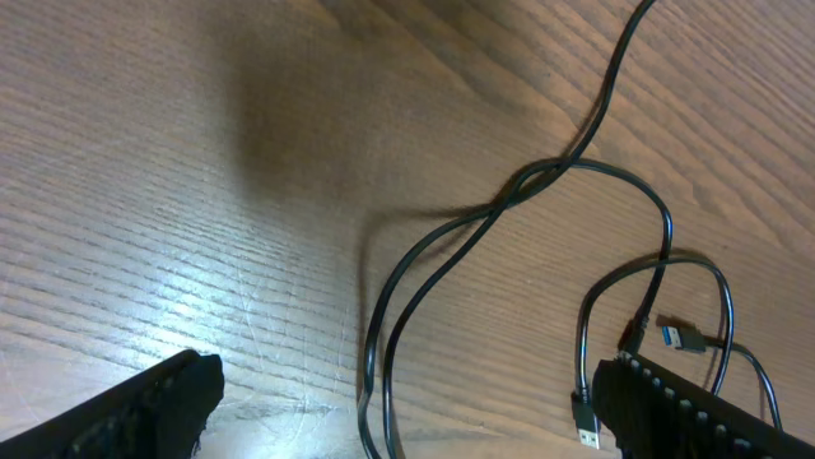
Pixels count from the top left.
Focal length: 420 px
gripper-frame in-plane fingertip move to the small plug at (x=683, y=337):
right: 18.9 cm, then down: 11.8 cm
